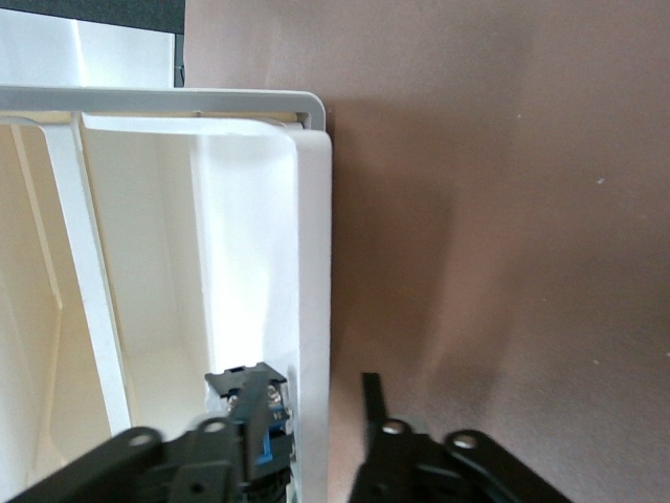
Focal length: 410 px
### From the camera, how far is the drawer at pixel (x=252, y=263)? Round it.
approximately 0.25 m

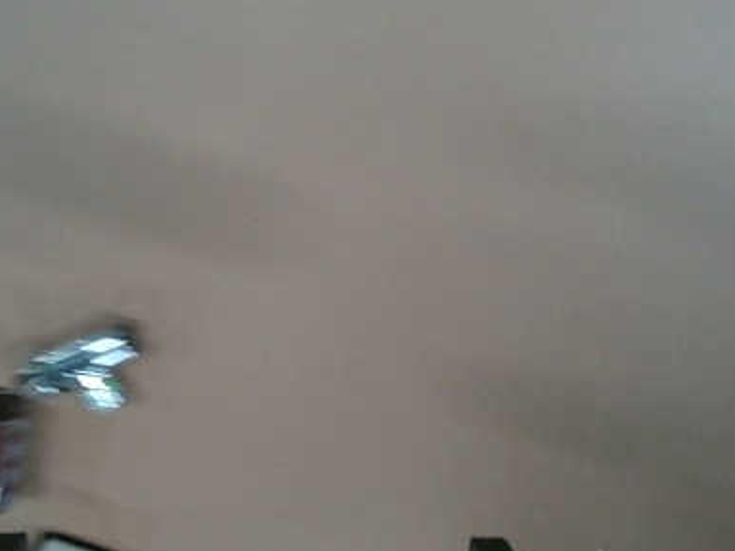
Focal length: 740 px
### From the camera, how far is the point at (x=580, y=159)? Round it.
approximately 0.30 m

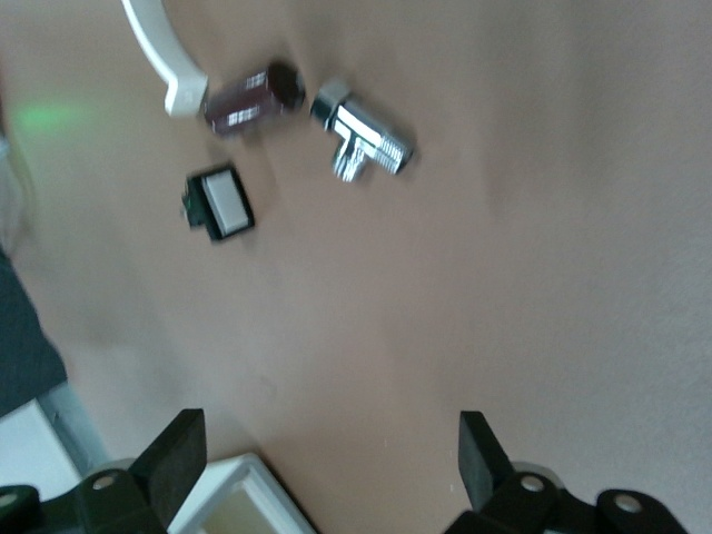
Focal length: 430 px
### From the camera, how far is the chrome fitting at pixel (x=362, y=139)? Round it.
approximately 0.22 m

